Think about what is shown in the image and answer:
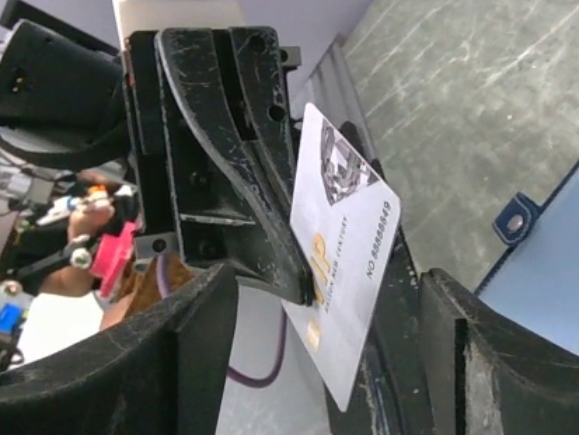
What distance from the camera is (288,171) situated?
8.12 inches

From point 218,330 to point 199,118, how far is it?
0.104m

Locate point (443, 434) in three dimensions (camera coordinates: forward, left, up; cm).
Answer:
(11.5, -3.3, -4.6)

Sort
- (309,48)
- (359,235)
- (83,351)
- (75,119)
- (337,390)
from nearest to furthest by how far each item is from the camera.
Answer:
(83,351) < (359,235) < (337,390) < (75,119) < (309,48)

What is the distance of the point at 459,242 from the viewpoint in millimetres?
355

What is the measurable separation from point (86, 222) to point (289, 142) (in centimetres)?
150.8

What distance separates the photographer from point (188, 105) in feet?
0.713

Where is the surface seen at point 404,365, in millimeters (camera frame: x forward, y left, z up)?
(358, -76, -97)

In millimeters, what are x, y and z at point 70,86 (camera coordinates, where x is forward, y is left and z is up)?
(287, 109, 66)

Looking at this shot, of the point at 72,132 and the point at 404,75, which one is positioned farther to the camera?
the point at 404,75

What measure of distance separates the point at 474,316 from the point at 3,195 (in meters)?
1.023

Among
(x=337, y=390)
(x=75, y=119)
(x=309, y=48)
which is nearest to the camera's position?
(x=337, y=390)

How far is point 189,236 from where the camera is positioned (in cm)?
23.6

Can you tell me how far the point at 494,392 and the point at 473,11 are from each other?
0.433m

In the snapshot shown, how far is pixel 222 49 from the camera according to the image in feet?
0.754

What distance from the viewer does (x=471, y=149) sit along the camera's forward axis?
0.377 m

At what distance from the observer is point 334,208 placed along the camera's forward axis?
156mm

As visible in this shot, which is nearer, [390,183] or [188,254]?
[188,254]

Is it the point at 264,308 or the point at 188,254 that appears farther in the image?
the point at 264,308

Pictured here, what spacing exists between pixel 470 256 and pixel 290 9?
0.451 metres

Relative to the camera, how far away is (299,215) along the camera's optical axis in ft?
0.593

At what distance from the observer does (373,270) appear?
0.141 meters
